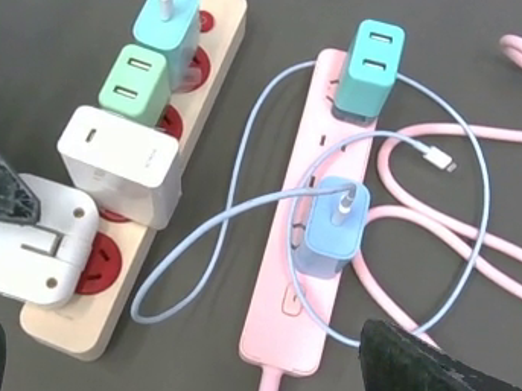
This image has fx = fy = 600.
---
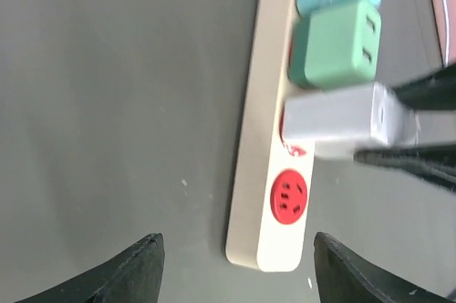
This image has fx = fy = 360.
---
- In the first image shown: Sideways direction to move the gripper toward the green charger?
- left
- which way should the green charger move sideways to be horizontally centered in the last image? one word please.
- left
